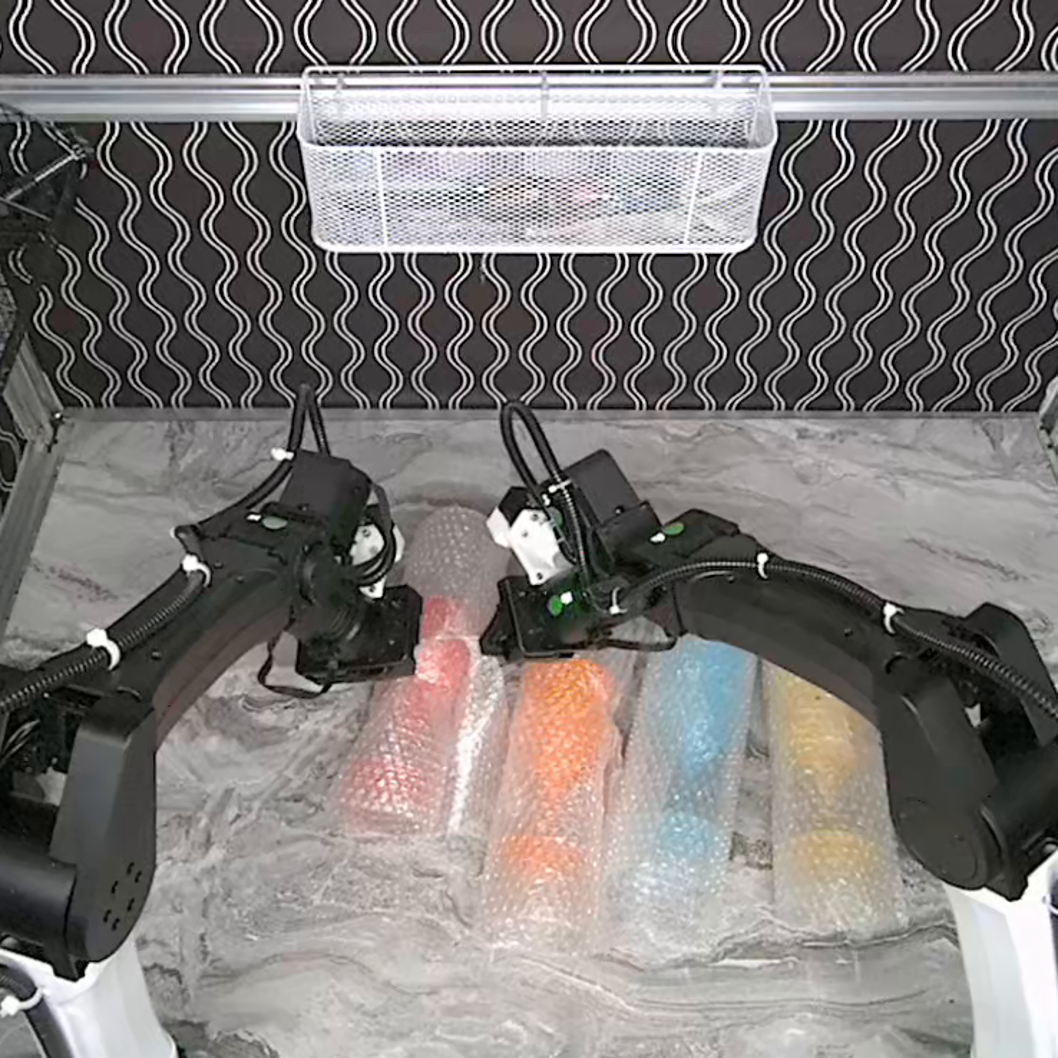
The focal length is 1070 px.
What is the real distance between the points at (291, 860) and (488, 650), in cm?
24.3
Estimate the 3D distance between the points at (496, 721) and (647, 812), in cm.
15.5
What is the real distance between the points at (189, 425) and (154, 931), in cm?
57.8
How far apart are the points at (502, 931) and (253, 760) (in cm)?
27.4
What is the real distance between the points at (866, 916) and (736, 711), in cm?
19.1
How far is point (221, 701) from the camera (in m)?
0.998
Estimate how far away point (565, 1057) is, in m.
0.813
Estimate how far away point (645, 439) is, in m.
1.210
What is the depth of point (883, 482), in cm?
117.4
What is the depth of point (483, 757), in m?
0.919
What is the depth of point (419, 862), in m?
0.906
